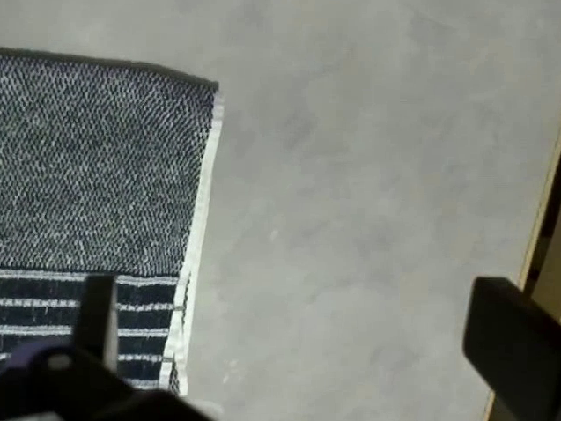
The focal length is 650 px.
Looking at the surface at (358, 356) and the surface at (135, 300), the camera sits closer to the surface at (135, 300).
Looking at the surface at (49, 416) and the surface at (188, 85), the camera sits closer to the surface at (49, 416).
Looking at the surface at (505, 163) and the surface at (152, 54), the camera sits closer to the surface at (152, 54).
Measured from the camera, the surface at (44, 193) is 38.8 cm away.
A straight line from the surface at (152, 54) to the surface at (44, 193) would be 11.1 cm long.
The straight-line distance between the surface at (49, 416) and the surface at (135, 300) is 33.0 cm.
